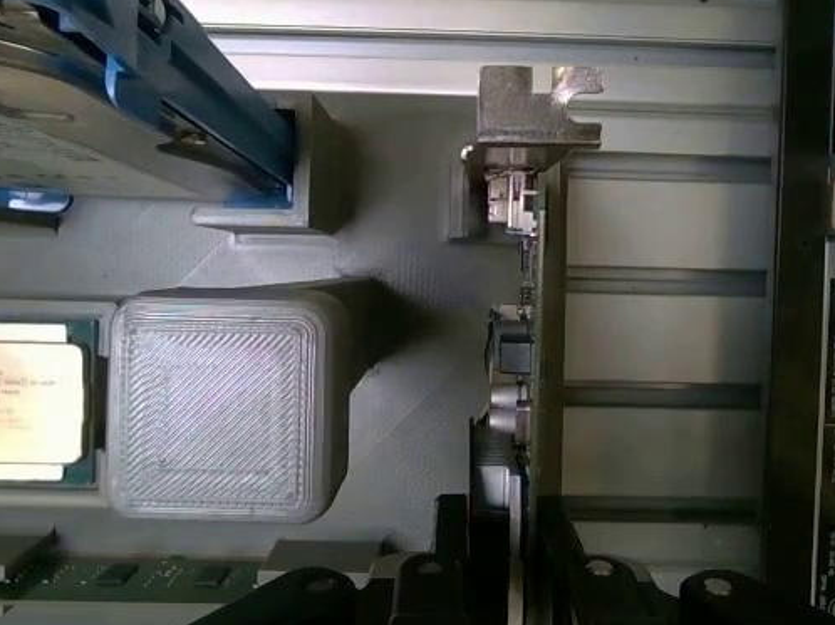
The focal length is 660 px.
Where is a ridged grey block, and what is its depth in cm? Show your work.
Position in the image: (225, 399)
Edges: (226, 520), (235, 291)
Span in pixels = √((235 − 226)² + (520 − 291)²) = 229 px
True span ≈ 2.8 cm
Distance from the camera = focal length × true span ÷ span in pixels = 660 × 2.8 ÷ 229 = 8.1 cm
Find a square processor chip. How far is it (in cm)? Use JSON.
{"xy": [17, 402], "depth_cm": 20.2}
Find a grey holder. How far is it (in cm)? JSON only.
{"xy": [399, 238], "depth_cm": 22.1}
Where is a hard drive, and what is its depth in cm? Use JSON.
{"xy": [14, 103], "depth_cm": 10.1}
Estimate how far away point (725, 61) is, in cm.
22.8
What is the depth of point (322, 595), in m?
0.094
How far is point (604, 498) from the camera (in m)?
0.226
